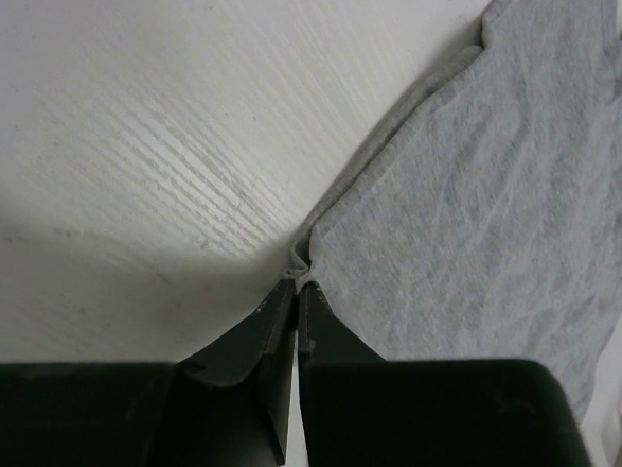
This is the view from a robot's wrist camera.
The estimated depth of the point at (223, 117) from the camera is 12.7 centimeters.
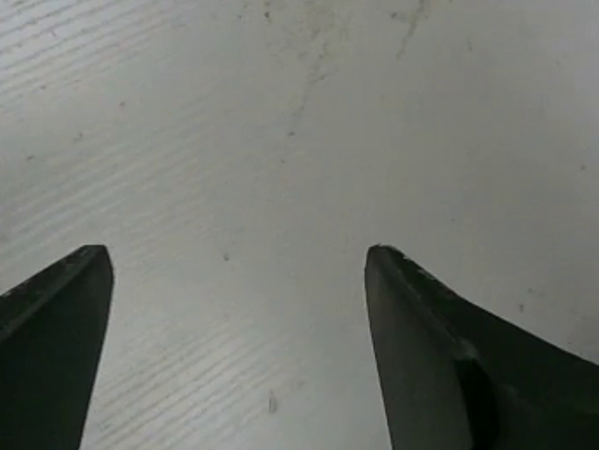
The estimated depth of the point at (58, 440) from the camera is 11.4 centimeters.
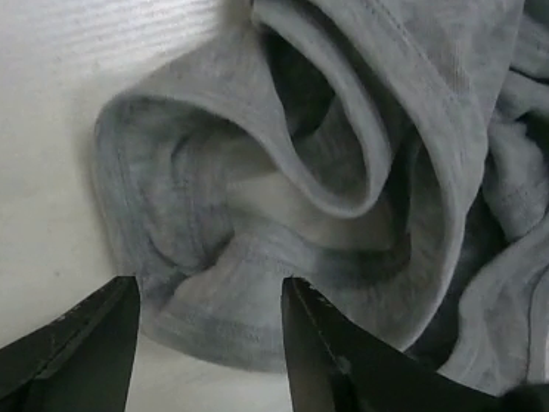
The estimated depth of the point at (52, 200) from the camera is 17.2 centimeters.
